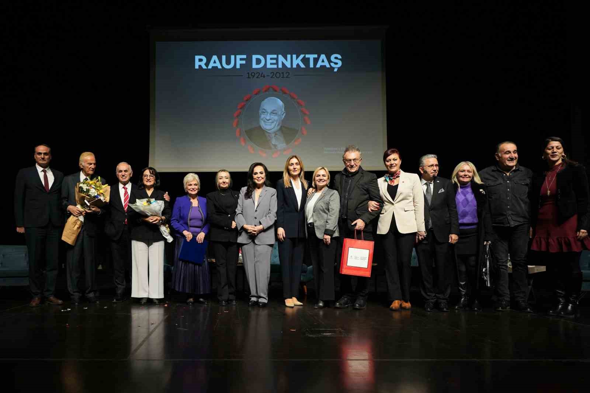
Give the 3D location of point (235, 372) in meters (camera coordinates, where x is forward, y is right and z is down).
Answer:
(2.22, -0.30, 0.88)

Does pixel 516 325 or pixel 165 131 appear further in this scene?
pixel 165 131

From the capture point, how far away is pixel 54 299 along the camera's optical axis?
170 inches

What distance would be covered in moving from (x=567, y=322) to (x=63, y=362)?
141 inches

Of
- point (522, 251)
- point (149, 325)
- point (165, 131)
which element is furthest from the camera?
point (165, 131)

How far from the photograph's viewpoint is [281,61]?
6094 millimetres

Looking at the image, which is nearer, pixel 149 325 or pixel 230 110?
pixel 149 325

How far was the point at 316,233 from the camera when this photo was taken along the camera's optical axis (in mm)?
4027

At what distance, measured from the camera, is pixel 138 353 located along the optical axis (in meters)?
2.56

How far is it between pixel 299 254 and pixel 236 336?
135cm

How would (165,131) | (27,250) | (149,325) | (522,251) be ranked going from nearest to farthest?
(149,325) → (522,251) → (27,250) → (165,131)

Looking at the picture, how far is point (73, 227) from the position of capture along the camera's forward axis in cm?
432

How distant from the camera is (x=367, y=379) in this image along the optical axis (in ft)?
6.96

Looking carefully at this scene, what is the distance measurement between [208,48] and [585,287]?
540 centimetres

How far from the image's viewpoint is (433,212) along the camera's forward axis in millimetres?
4004

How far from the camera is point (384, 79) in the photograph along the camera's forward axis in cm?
607

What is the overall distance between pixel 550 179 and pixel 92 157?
4337 millimetres

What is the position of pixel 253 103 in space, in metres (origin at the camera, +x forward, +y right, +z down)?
(6.10, -0.57, -1.28)

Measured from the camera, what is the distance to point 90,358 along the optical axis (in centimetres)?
246

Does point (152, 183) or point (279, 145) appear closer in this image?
point (152, 183)

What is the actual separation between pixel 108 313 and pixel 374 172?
4.15 meters

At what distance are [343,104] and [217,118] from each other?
1740 millimetres

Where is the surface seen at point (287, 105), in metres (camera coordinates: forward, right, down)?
(6.08, -0.10, -1.25)
